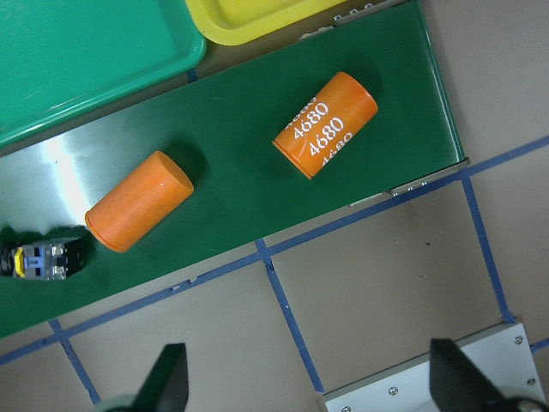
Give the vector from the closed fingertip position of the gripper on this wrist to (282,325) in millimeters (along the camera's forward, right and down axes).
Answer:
(294, -5, 78)

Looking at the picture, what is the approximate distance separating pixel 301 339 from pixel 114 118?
306 mm

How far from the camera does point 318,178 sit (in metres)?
0.357

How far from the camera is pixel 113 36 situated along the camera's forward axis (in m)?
0.389

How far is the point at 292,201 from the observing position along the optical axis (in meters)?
0.359

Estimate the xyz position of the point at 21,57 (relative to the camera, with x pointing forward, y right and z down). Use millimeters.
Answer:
(387, -249, -146)

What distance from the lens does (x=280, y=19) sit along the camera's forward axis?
14.59 inches

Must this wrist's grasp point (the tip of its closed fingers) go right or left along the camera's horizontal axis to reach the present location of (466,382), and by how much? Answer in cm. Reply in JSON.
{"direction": "right", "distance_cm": 4.4}

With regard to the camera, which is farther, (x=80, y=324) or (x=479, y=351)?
(x=479, y=351)

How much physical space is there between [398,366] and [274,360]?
147 mm

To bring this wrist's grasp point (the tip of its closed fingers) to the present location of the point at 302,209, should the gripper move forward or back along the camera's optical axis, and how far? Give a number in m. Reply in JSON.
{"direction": "forward", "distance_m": 0.200}

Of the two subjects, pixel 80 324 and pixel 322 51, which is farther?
pixel 80 324

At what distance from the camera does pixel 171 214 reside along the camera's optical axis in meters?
0.359

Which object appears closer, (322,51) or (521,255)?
(322,51)

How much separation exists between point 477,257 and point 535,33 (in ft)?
0.806

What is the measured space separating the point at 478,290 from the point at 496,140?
0.563 ft

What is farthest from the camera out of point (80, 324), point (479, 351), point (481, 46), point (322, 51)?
point (479, 351)

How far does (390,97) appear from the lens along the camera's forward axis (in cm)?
35.0

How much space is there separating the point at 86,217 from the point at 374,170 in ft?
0.826

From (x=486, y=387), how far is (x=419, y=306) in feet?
1.217

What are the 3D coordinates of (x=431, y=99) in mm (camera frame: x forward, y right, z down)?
(351, 137, -94)

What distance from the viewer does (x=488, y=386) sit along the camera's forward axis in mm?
111

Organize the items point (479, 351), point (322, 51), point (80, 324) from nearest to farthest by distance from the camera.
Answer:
point (322, 51), point (80, 324), point (479, 351)

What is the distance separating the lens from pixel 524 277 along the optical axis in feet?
1.516

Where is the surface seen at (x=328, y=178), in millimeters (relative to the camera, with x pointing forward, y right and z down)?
(358, 47, -24)

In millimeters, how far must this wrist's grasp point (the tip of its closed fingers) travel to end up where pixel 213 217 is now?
216

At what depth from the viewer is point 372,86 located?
1.140ft
